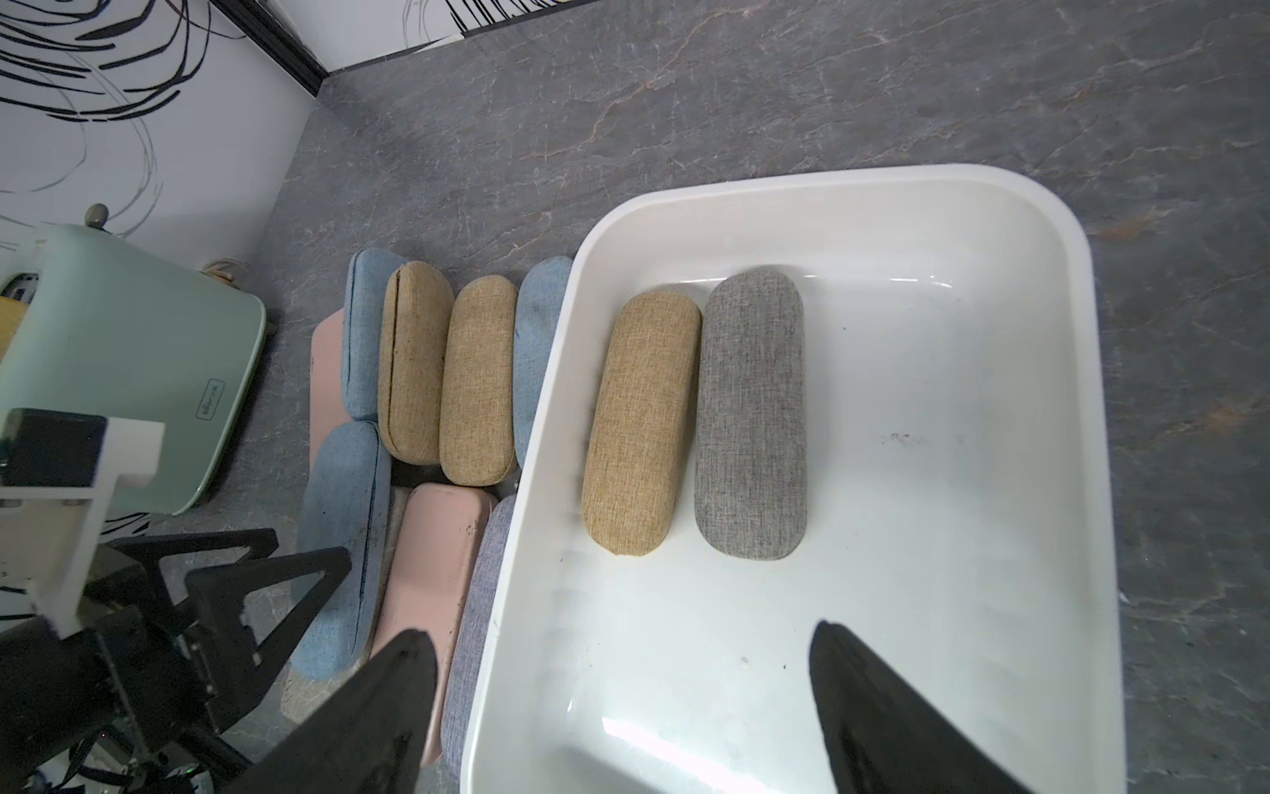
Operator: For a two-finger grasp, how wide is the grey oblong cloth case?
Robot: roughly 0.058 metres
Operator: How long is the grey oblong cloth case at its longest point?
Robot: roughly 0.158 metres
